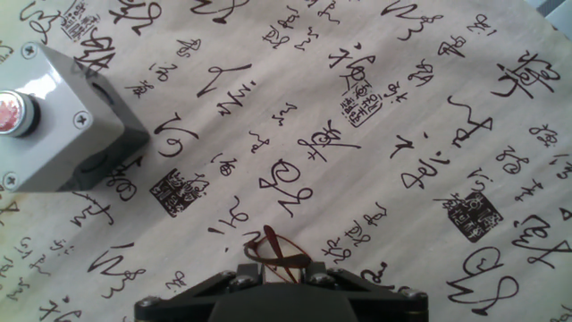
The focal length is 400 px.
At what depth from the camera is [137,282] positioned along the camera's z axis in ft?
1.060

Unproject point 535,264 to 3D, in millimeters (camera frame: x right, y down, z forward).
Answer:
(181, 78, 297)

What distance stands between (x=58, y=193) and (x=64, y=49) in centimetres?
12.1

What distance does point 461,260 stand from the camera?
0.991 feet

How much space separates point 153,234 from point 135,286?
0.141ft

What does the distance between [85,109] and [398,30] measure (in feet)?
0.755

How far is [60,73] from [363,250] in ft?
0.795

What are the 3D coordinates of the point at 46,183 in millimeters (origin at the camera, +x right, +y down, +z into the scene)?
(-162, 18, 272)

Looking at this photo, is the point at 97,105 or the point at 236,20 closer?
the point at 97,105

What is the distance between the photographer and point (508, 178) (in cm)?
30.3

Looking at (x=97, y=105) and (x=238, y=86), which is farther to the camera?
(x=238, y=86)

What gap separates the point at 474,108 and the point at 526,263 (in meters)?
0.120

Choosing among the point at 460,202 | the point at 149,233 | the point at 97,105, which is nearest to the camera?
the point at 97,105

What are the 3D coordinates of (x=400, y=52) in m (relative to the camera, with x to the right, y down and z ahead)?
(0.087, -0.081, 0.314)

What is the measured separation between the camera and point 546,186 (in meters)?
0.300

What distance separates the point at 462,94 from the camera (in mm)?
311

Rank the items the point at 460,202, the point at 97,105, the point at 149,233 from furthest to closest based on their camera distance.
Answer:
the point at 149,233, the point at 460,202, the point at 97,105

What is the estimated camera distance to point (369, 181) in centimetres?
31.2

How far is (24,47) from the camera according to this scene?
25.9cm

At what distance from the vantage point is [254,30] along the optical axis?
1.076ft

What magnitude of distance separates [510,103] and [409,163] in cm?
8.8

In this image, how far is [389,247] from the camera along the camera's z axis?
12.10 inches

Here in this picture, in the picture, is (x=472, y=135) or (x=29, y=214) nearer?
(x=472, y=135)
